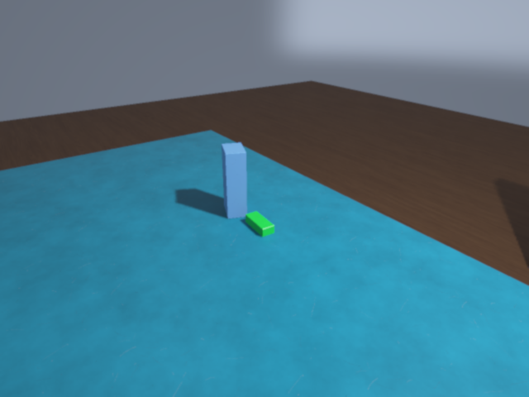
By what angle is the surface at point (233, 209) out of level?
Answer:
About 90 degrees.
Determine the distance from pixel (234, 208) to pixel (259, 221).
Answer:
About 6 cm.
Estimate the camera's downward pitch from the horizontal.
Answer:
About 28 degrees.
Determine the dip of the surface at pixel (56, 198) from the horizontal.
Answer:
About 0 degrees.
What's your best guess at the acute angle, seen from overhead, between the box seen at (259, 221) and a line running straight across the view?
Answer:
About 57 degrees.
